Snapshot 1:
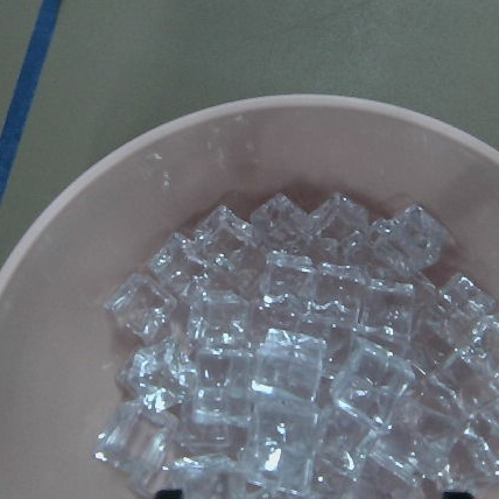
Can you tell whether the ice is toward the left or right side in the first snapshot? right
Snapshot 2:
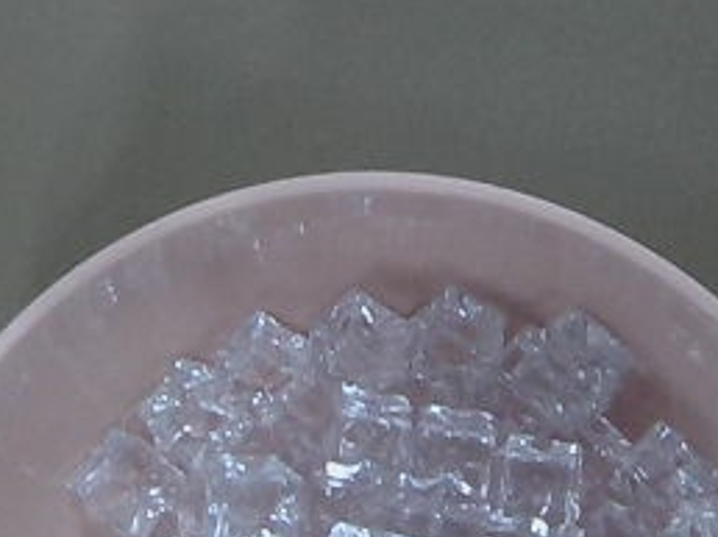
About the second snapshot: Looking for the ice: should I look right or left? left
